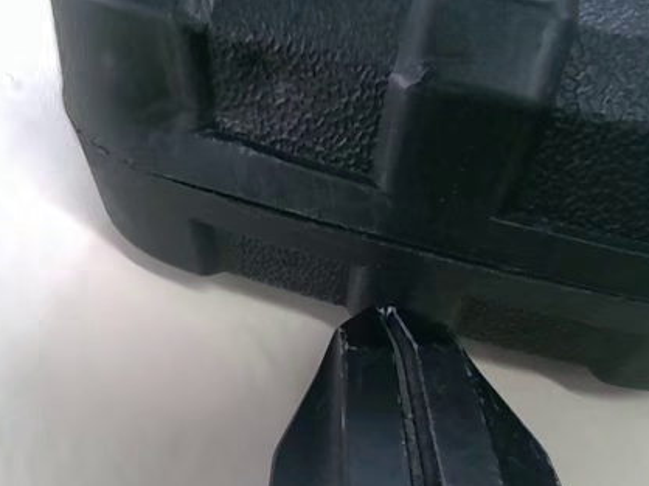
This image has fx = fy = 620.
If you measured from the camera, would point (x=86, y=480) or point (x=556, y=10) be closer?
point (x=556, y=10)
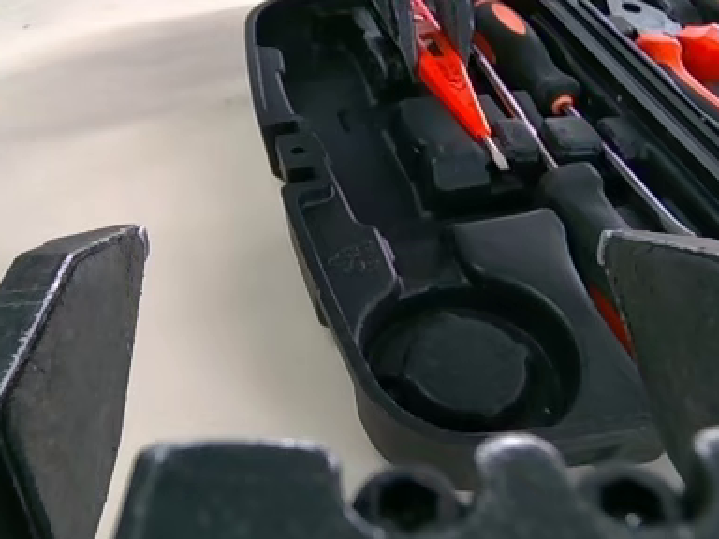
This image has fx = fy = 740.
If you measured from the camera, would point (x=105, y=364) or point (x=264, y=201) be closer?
point (x=105, y=364)
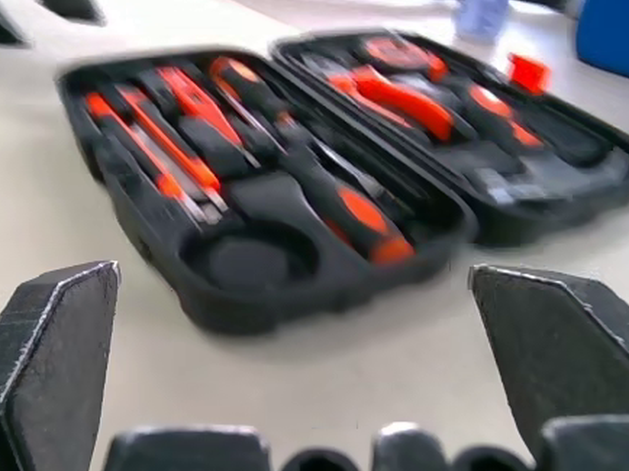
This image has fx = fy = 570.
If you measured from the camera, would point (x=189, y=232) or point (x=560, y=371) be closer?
point (x=560, y=371)
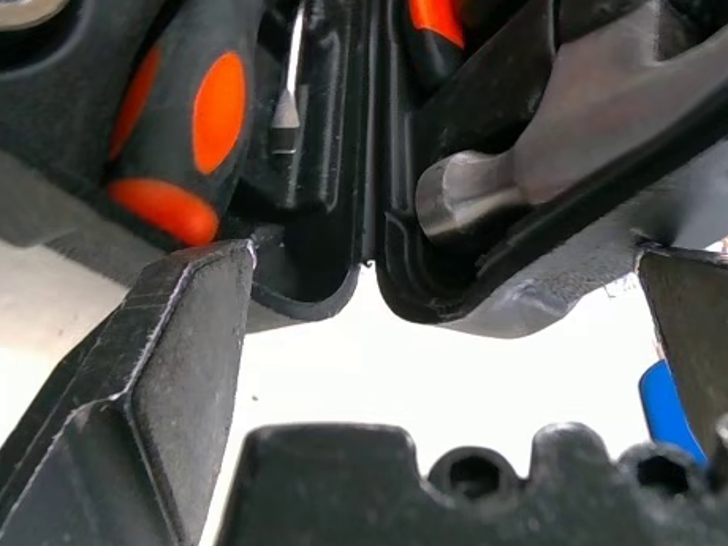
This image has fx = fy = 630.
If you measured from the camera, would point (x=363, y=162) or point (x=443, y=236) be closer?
point (x=443, y=236)
